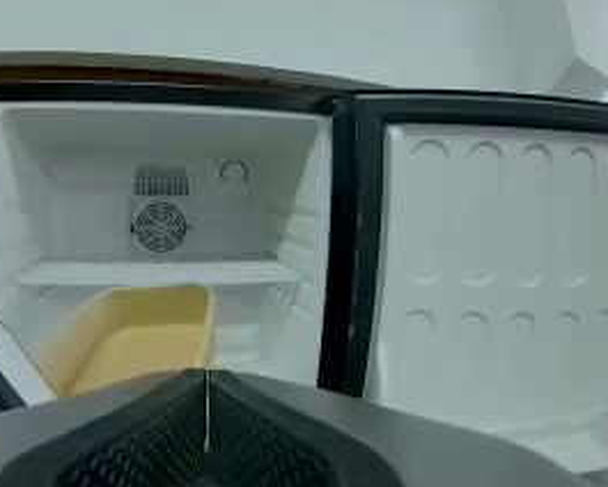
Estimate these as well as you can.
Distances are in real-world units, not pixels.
Prompt: Distance from the spot at column 501, row 44 to the spot at column 453, row 329? Roughly is fine.
Response: 127 centimeters

Prompt: Can you measure the spot at column 434, row 226 to the spot at column 315, row 44? Roughly is fine.
Response: 68 centimeters

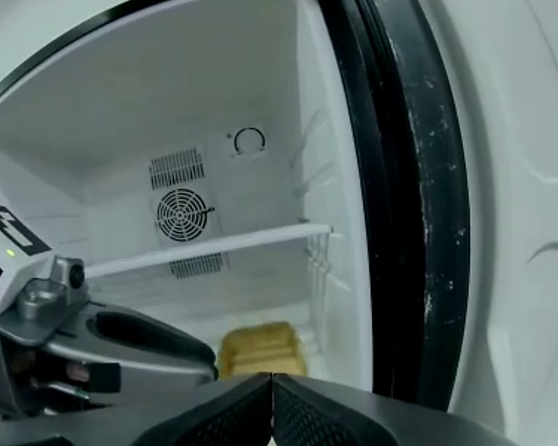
Prompt: Distance from the spot at column 279, row 188 to the spot at column 113, row 91? Roughly is fine.
Response: 25 centimeters

Prompt: Can you measure the spot at column 81, row 210 to the spot at column 301, row 94? Roughly is fine.
Response: 38 centimeters

